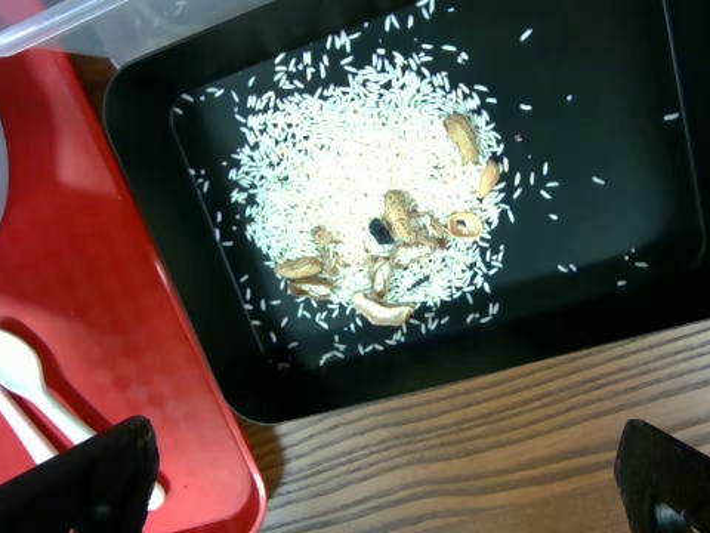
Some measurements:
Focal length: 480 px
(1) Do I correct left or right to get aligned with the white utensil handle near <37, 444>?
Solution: left
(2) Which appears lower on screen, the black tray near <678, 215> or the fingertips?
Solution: the fingertips
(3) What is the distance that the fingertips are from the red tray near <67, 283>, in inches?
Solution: 10.6 inches
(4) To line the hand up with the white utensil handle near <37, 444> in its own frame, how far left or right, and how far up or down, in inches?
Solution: left: 9.0 inches / down: 6.4 inches
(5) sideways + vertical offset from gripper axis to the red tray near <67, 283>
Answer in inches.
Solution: left: 7.5 inches / down: 2.2 inches
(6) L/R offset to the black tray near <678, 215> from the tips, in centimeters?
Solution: right: 14.6 centimeters
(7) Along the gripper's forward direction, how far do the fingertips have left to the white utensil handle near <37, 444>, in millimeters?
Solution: 159 millimeters
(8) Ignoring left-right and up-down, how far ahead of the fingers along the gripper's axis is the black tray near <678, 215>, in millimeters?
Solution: 157 millimeters
